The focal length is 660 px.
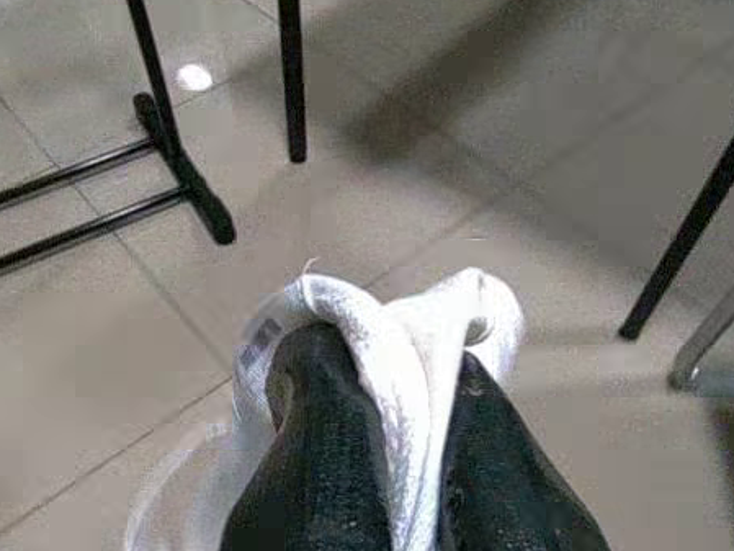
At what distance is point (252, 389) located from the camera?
10.8 centimetres

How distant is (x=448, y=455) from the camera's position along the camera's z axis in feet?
0.219

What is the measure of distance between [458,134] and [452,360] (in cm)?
103.9

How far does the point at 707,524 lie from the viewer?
72.5 cm

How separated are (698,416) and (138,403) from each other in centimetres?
67.9

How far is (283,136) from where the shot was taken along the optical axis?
3.567 feet

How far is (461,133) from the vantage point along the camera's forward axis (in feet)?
3.543

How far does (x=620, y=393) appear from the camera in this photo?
806mm

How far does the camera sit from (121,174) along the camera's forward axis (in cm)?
103.9

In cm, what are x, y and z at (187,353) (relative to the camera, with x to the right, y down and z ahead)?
(-23.3, 10.2, 84.2)

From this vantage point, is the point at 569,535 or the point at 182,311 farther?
the point at 182,311

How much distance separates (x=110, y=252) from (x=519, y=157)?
0.630 meters

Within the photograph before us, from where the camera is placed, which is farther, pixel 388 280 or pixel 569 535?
pixel 388 280

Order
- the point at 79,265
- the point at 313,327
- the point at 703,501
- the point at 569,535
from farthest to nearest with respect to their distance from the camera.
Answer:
the point at 79,265, the point at 703,501, the point at 313,327, the point at 569,535

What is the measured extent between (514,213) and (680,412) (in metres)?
0.347

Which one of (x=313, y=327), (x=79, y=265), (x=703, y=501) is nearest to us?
(x=313, y=327)

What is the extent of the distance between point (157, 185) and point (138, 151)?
0.087m

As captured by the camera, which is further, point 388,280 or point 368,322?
point 388,280

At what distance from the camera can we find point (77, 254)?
94.1cm

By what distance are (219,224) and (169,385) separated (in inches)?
9.57

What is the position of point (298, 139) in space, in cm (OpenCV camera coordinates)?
(-10.6, -20.6, 102.0)

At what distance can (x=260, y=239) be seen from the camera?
3.128 ft

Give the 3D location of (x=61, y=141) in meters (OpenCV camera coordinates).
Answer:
(-0.509, -0.223, 1.088)
